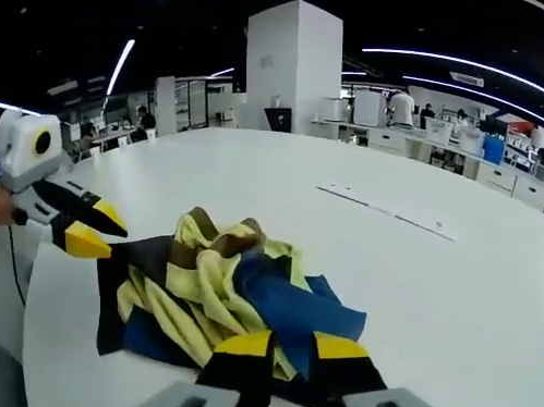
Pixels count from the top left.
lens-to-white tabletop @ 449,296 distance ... 18.3cm
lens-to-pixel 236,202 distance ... 41.4cm
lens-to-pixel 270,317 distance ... 12.2cm
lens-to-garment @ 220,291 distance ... 13.7cm
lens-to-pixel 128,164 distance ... 81.9cm
